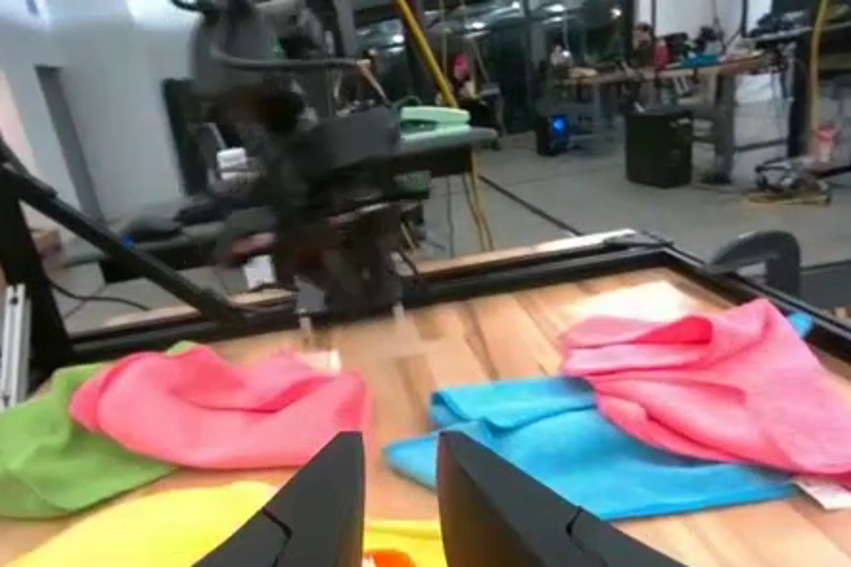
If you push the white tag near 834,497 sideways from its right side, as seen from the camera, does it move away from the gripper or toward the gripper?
Toward the gripper.
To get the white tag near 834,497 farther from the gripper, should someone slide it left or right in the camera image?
Right.
